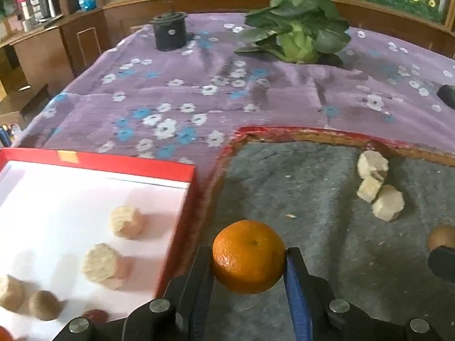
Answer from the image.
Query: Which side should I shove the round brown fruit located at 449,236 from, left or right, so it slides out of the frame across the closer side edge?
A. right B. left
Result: B. left
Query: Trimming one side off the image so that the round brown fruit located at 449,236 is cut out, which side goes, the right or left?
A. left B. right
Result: B. right
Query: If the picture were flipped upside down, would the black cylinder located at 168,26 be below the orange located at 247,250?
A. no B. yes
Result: B. yes
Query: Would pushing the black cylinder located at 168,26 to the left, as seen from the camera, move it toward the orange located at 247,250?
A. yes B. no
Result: B. no
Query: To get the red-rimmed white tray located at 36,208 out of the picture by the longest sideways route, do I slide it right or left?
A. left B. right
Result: B. right
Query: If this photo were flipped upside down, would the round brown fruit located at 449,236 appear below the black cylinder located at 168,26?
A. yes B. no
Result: B. no
